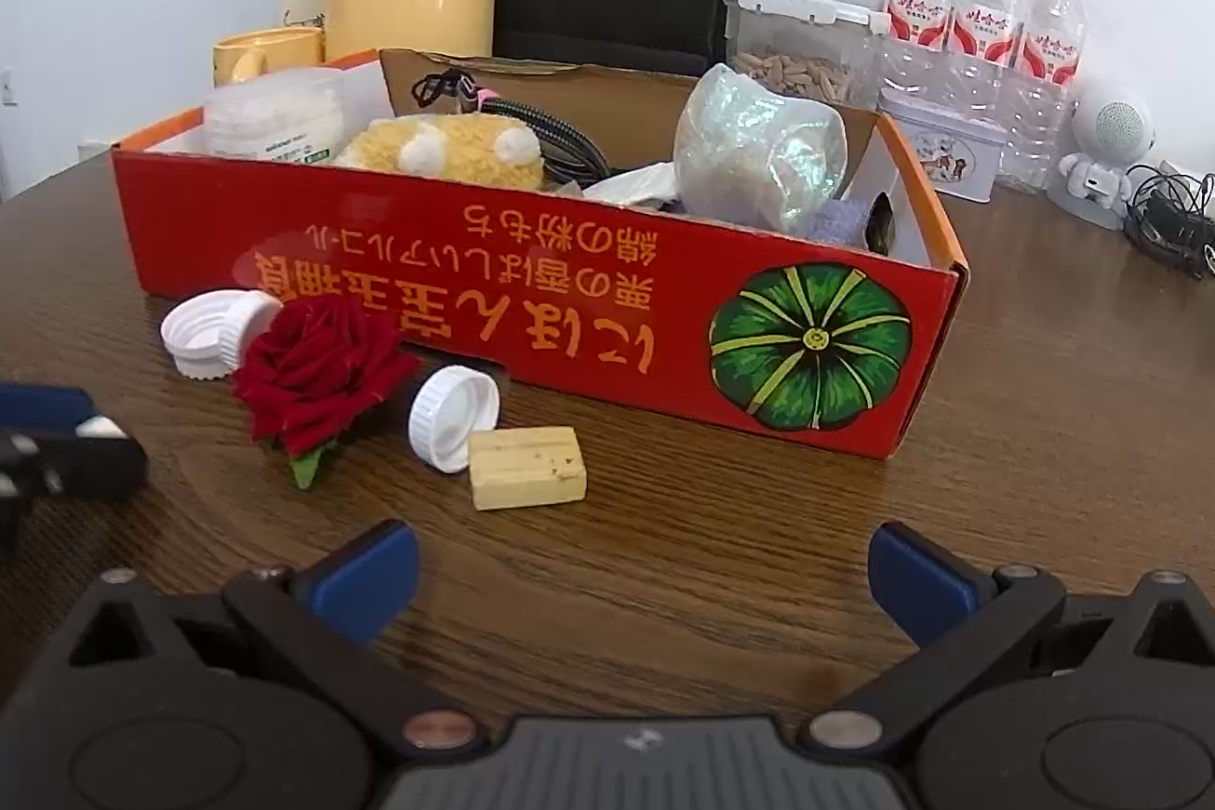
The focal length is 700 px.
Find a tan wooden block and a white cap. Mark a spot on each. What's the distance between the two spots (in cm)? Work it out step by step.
Tan wooden block: at (528, 466), depth ≈ 18.4 cm
White cap: at (456, 404), depth ≈ 18.6 cm
Offset across the image ≈ 2.6 cm
Depth offset = 18.6 − 18.4 = 0.2 cm
Total distance = √(offset across the image² + depth offset²) = √(2.6² + 0.2²) = 2.6 cm
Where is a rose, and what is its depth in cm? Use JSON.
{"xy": [327, 361], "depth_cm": 18.5}
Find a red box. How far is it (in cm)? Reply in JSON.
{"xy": [755, 332], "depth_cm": 20.0}
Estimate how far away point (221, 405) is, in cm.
20.4
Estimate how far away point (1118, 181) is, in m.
0.512
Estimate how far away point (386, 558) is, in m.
0.112
